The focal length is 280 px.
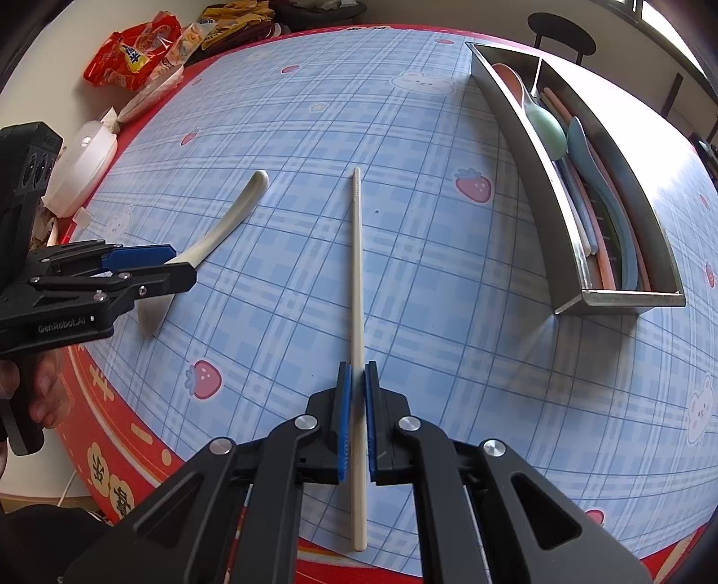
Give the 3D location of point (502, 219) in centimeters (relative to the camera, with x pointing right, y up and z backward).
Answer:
(8.9, 4.9, -14.9)

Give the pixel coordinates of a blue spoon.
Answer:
(579, 139)

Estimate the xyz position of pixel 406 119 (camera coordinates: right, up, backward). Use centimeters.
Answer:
(4.0, 14.8, -19.2)

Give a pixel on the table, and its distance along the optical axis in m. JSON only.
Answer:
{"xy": [448, 252], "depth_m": 0.147}

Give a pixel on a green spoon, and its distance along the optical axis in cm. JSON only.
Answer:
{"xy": [545, 128], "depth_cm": 14.1}

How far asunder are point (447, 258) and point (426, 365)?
0.195 ft

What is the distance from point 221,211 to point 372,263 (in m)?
0.130

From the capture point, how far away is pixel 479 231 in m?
0.148

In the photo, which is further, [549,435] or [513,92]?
[513,92]

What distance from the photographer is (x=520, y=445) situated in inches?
4.20

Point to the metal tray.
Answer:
[628, 294]

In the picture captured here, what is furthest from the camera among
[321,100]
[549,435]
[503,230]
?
[321,100]

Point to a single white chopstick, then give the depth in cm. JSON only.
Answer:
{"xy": [356, 288], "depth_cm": 14.8}

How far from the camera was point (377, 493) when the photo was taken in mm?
112

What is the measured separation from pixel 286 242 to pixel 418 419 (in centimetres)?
13.0

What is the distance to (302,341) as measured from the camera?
144 mm

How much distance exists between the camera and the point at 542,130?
0.468 ft

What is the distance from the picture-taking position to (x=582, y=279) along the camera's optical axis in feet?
0.290

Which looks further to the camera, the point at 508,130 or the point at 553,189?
the point at 508,130

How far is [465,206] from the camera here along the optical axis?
0.155 m

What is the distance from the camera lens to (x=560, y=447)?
10.0 centimetres

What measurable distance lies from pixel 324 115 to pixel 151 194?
0.674 feet
